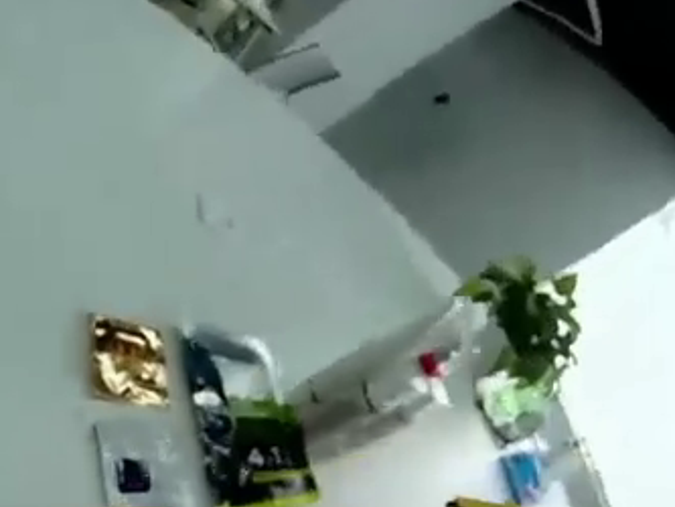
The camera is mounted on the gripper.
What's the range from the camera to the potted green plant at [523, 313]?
Approximately 104.6 centimetres
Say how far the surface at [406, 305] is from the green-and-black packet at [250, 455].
Approximately 63.1 centimetres
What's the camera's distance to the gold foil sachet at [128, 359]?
Approximately 25.3 centimetres
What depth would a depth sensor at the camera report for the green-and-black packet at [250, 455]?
Approximately 28.9 centimetres
